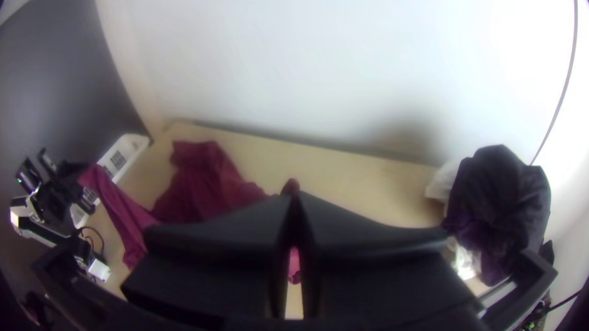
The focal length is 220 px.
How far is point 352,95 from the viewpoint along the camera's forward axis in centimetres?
59.8

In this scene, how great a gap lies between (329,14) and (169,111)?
3.499 ft

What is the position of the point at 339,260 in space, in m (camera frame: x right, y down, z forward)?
(0.010, 0.021, 0.043)

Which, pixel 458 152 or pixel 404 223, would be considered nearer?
pixel 404 223

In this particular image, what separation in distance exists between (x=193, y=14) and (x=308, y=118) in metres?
0.581

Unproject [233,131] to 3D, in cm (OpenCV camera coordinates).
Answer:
(-28.0, -15.3, 95.2)

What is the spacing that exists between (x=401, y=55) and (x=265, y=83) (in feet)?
1.464

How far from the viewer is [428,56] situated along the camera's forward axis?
16.29 inches

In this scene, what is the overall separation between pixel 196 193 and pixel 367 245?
1.989ft

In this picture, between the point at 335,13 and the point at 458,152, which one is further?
the point at 458,152

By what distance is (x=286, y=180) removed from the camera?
22.52 inches

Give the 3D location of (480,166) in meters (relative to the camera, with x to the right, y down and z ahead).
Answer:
(0.349, 0.015, 0.293)

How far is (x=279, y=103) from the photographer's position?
727mm

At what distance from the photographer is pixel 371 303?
0.034 metres

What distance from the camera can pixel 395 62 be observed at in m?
0.469

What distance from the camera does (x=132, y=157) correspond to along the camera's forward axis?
2.413 feet

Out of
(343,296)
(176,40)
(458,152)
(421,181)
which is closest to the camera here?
(343,296)

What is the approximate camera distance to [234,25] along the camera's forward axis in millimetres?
555

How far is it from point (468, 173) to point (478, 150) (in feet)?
0.245

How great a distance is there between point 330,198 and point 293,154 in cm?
19.0

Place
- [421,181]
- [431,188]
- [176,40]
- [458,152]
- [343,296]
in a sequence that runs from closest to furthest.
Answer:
[343,296]
[431,188]
[421,181]
[458,152]
[176,40]

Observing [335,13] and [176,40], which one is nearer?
[335,13]

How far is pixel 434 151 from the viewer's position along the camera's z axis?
0.604 metres
